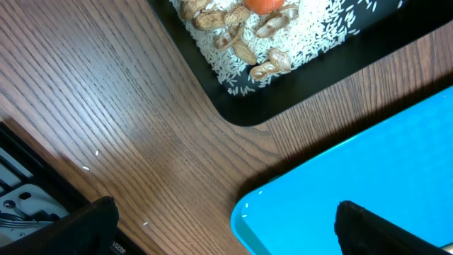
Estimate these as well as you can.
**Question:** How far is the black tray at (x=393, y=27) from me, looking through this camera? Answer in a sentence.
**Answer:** From the lens, the black tray at (x=393, y=27) is about 17.2cm away.

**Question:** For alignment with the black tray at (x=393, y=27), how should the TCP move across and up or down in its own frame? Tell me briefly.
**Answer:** Shift 12.7cm right and 6.5cm up.

